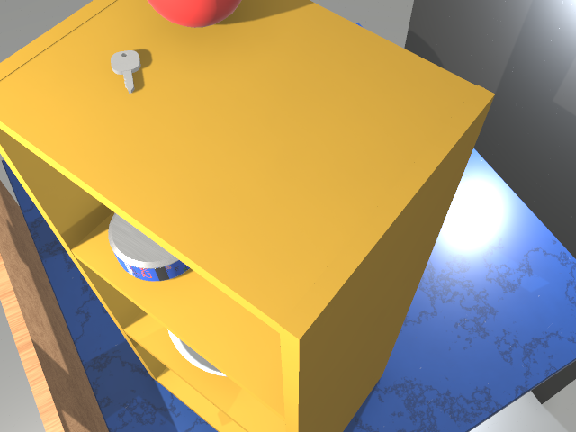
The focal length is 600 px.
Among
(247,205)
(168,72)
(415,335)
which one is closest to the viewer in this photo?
(247,205)

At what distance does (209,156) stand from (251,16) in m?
0.14

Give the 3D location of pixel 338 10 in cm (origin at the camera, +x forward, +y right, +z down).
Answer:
(266.5, 22.8, -92.1)

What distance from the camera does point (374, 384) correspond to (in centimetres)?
92.5

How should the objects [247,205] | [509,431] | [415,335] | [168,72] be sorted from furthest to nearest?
[509,431] > [415,335] > [168,72] > [247,205]

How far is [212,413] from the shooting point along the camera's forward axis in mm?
907

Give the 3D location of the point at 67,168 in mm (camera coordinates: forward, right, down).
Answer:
(378, -137, -29)

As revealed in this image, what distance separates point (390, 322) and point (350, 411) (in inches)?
9.68

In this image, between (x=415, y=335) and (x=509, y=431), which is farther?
(x=509, y=431)

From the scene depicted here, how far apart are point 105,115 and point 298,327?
19.6 centimetres

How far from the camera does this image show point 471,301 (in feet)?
3.32

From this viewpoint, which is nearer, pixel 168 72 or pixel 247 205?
pixel 247 205

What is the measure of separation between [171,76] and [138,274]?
8.29 inches

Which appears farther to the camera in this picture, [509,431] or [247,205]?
[509,431]

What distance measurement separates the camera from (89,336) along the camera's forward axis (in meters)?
0.99

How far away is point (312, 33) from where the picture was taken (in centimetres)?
44.3

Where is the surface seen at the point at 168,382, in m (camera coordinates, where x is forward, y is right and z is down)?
(0.933, -0.184, 0.257)

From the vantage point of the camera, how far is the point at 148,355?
865 mm

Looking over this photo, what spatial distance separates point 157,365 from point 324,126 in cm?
63.2

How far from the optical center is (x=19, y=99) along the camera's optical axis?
410 mm

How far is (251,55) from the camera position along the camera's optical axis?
431 mm

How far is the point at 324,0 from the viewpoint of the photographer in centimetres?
270.1

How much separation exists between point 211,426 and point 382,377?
0.28 meters
